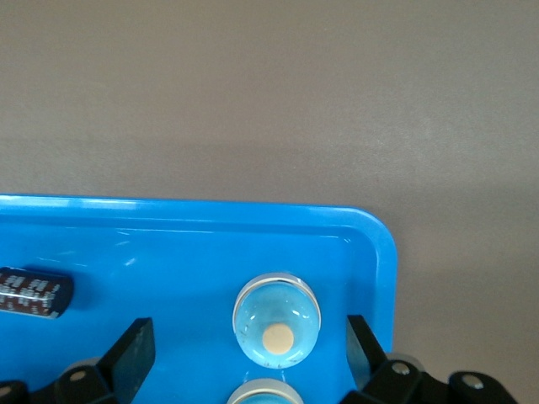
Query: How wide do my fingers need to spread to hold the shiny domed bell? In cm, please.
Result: Approx. 6.1 centimetres
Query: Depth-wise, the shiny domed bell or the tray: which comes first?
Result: The shiny domed bell
